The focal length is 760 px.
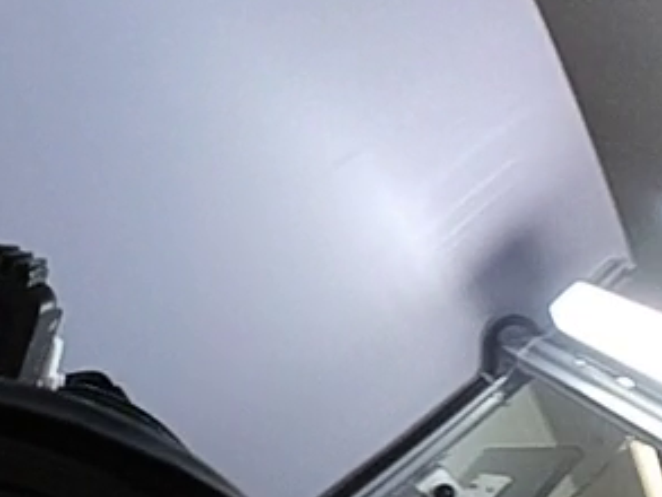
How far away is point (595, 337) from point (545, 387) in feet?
0.356

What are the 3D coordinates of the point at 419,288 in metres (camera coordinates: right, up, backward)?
(0.088, -0.039, -0.758)

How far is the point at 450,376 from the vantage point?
801 mm

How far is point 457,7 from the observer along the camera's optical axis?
27.83 inches

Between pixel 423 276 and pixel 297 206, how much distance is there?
0.158 m

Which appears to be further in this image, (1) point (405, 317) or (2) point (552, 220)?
(2) point (552, 220)

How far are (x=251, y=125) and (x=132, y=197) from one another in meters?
0.120

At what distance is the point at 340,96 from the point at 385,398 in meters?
0.309

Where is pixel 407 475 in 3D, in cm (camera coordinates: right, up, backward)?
(8.3, -24.2, -78.9)

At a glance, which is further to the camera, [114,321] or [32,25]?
[114,321]

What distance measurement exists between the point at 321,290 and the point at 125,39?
0.289m

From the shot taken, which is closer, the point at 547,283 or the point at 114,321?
the point at 114,321

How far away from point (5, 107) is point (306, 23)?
0.871 ft

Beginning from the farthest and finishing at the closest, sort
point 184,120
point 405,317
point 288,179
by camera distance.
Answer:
1. point 405,317
2. point 288,179
3. point 184,120

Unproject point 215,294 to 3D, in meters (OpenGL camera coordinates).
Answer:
(-0.101, -0.041, -0.666)

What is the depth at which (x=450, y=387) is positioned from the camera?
0.806 metres

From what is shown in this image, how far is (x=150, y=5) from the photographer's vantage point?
1.920ft

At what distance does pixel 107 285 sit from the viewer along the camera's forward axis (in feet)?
2.039

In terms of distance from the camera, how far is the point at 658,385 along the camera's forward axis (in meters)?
0.601

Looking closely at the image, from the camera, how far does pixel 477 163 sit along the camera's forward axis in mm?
755

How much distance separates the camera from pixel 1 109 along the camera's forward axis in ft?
1.814

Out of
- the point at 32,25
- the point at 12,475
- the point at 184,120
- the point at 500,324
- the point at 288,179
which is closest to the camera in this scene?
the point at 12,475

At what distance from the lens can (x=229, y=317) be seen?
677 millimetres
